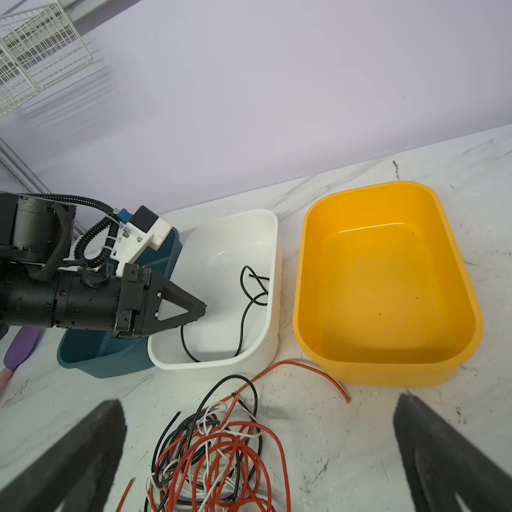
### does the gripper need to shift right to line up with the blue bin located at (97, 361)
Yes or no?
no

### does the gripper need to shift right to line up with the yellow bin located at (387, 324)
Yes or no?
yes

### How far is the yellow bin located at (387, 324) from where the picture was taken?
32.5 cm

### If the hand keeps moving straight where it points, how far until the fingertips are level with the blue bin located at (97, 361)?
20.8 cm

